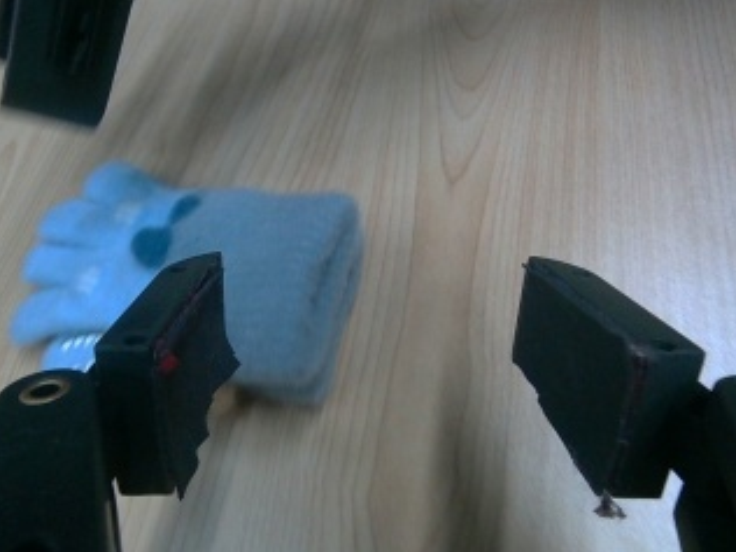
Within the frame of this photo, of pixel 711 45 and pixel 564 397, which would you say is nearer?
pixel 564 397

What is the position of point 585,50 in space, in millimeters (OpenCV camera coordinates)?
(83, -87, 200)

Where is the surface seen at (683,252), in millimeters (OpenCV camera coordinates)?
(91, -7, 154)

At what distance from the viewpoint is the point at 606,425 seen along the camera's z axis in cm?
7.7

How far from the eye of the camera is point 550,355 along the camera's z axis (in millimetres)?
91

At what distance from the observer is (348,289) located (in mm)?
161

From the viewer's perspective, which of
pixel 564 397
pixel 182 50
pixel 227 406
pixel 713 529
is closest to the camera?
pixel 713 529

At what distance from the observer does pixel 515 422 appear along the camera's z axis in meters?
0.139

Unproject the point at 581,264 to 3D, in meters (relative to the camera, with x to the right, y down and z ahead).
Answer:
(0.064, -0.003, 0.158)

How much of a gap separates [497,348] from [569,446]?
6.3 cm

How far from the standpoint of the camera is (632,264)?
0.508ft

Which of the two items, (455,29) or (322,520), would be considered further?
(455,29)

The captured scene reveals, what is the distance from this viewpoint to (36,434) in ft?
0.189

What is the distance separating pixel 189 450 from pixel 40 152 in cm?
22.3

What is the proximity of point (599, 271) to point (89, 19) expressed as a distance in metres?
0.156

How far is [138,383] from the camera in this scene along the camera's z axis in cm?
6.8

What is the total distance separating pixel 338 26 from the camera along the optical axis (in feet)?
0.771

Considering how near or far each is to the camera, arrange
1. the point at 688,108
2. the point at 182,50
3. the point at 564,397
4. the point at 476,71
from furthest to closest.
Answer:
the point at 182,50, the point at 476,71, the point at 688,108, the point at 564,397

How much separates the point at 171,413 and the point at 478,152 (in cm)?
14.6

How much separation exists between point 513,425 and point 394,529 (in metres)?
0.042

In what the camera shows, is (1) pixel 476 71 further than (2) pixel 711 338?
Yes

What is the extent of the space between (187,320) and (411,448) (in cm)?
8.3

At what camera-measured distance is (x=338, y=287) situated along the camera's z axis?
15.3 centimetres
